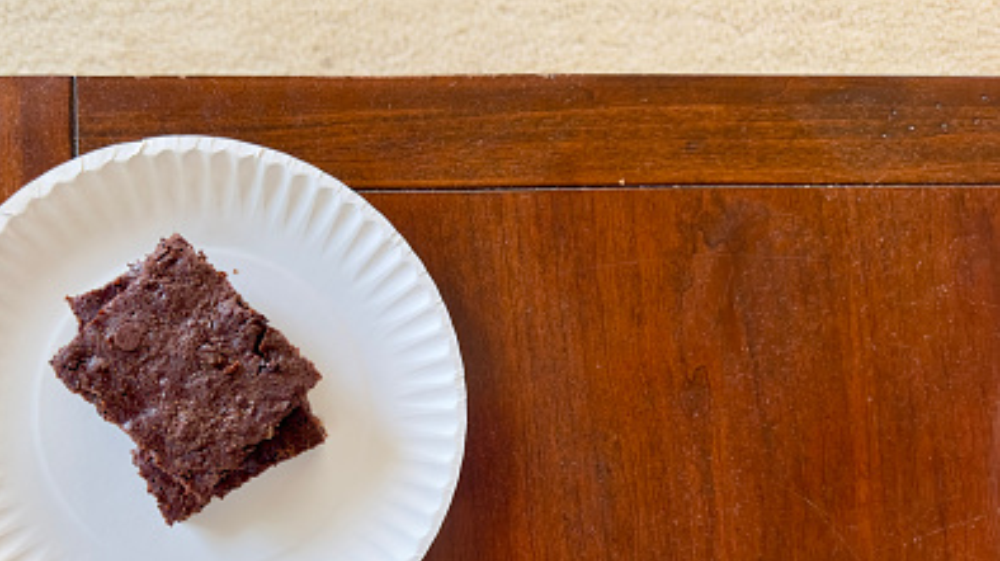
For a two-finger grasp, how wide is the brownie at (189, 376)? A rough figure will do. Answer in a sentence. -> From the image, the width of the brownie at (189, 376) is estimated at 7 centimetres.
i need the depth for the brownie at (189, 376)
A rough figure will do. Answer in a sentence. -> From where the picture was taken, the brownie at (189, 376) is about 59 centimetres away.
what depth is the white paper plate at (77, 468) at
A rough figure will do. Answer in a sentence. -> The range from the camera to the white paper plate at (77, 468) is 61 centimetres.
